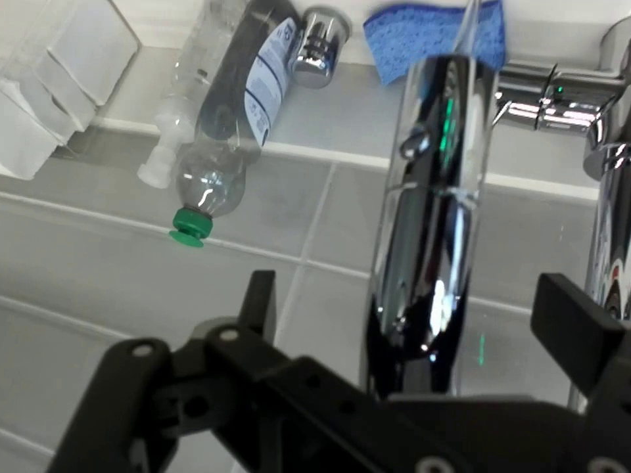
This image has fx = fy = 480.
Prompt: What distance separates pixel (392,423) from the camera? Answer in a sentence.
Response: It's roughly 3.1 in from the lens.

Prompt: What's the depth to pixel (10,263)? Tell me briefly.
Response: About 19.1 in from the camera.

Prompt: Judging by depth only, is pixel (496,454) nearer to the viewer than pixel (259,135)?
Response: yes

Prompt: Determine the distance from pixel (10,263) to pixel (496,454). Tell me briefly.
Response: 20.7 in or so.

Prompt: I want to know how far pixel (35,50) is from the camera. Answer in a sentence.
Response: The camera is 17.4 in from pixel (35,50).

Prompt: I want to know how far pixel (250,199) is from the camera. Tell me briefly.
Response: 17.8 in, roughly.

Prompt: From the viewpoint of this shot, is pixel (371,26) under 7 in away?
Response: no

